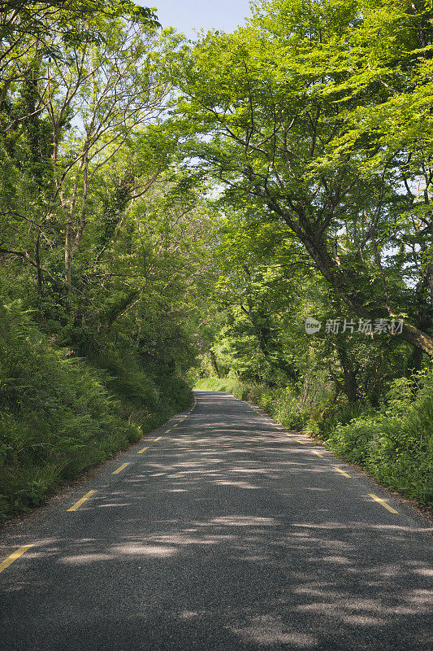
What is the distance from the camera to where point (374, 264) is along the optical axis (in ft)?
41.5

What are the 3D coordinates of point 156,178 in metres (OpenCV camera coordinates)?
(-2.25, -5.50, 16.20)

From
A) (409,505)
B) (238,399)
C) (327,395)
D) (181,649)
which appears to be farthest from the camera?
(238,399)

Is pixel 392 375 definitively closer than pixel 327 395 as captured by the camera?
Yes

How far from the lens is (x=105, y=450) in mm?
9836

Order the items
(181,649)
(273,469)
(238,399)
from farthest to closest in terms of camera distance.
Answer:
1. (238,399)
2. (273,469)
3. (181,649)

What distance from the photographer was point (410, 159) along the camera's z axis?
10.9 m

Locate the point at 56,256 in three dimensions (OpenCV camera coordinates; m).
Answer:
(-5.26, -2.26, 14.21)

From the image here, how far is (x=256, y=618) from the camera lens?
10.6ft

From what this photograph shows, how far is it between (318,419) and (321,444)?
64.9 inches

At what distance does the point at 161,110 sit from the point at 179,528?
14.1m

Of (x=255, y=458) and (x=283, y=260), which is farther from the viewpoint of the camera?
(x=283, y=260)

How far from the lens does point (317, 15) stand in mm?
11164

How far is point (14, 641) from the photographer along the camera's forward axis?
9.80 feet

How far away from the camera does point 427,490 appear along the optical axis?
6.18 metres

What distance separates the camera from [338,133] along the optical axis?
12180 millimetres

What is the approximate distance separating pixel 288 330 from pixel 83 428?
7854 mm

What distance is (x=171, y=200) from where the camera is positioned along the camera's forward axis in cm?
1384

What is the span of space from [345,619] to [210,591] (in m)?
1.11

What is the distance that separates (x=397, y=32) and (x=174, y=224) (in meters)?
10.5

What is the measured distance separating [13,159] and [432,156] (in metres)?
12.2

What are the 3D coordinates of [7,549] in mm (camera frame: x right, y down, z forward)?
(-2210, 2370, 4574)
